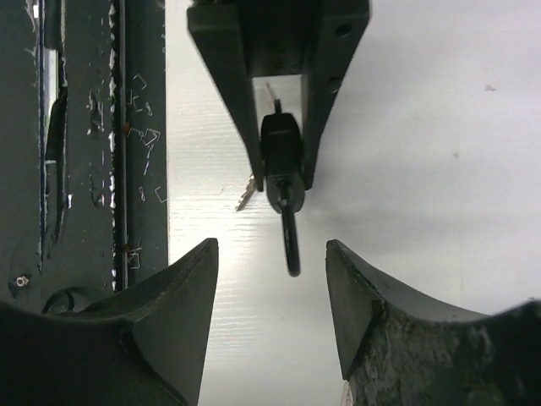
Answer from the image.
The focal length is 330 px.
[request] Guess how far the black rail at (84, 144) is from the lens. Measure in cm. A rough figure will do. Don't use digits.
[reply] twenty-eight centimetres
[request] Checking: how far is the point at (347, 317) from my camera right now, in cm? A rough figure will do. Don't use digits.
[reply] eleven centimetres
[request] Say the depth of the point at (308, 99). Measure in cm. A rough figure will do. Don't use digits.
[reply] eighteen centimetres
[request] How far away does the point at (309, 262) sit from the point where this was shot, in cm? A rough figure will do. Don't use digits.
[reply] twenty-seven centimetres
[request] How far back from the lens is the point at (260, 276), in cm? A rough figure will do. Don't use digits.
[reply] twenty-seven centimetres
[request] Say the depth of the point at (150, 303). Measure in cm. A rough figure will do. Don't use digits.
[reply] eight centimetres
